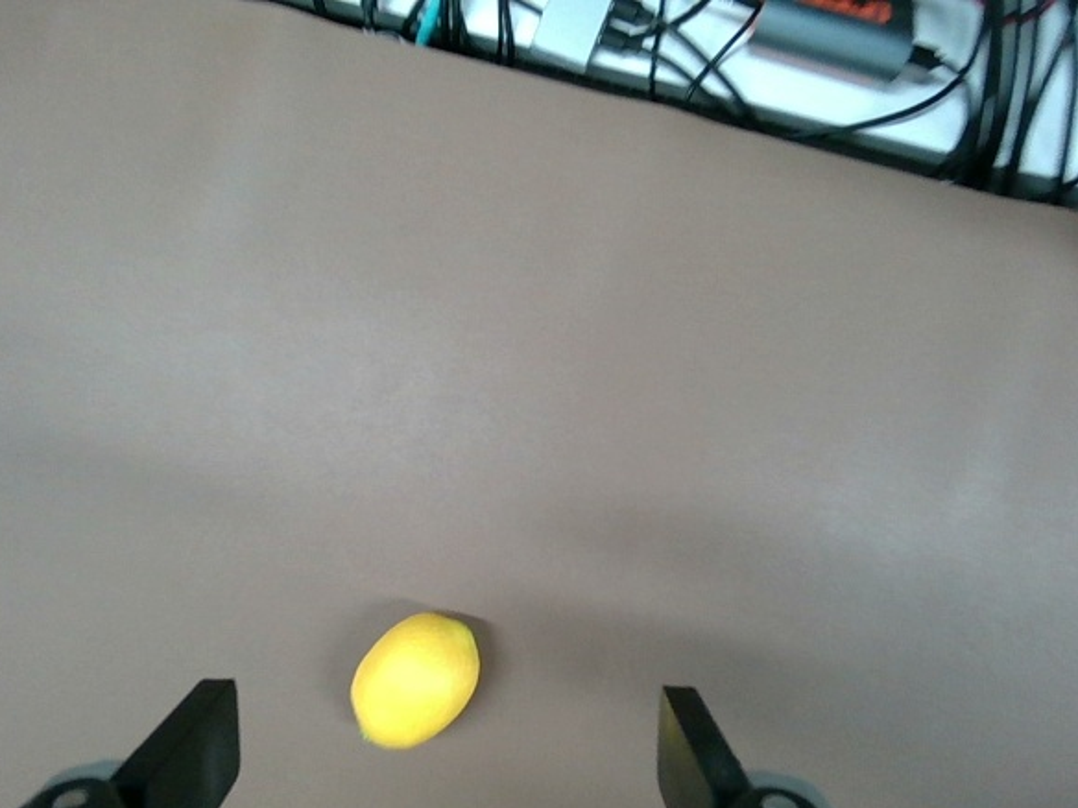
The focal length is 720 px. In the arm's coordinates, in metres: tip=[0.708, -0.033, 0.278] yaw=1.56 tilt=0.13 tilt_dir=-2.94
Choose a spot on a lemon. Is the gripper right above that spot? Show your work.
Lemon: at (412, 683)
Where the gripper would land: (492, 572)
Error right in the image ≈ -0.046 m
Error up in the image ≈ -0.061 m
Image right, in the arm's axes = (cos(yaw), sin(yaw)) = (cos(1.56), sin(1.56)) = (0.011, 1.000)
Image up, in the arm's axes = (-sin(yaw), cos(yaw)) = (-1.000, 0.011)
Move = error right · image right + error up · image up = -0.046 · (0.011, 1.000) + (-0.061) · (-1.000, 0.011) = (0.060, -0.047) m
New position = tip + move = (0.708, -0.033) + (0.060, -0.047) = (0.768, -0.080) m
Distance to move = √(0.060² + (-0.047)²) = 0.076 m
Lined up (within 0.02 m)? 0.076 ≥ 0.02, so no
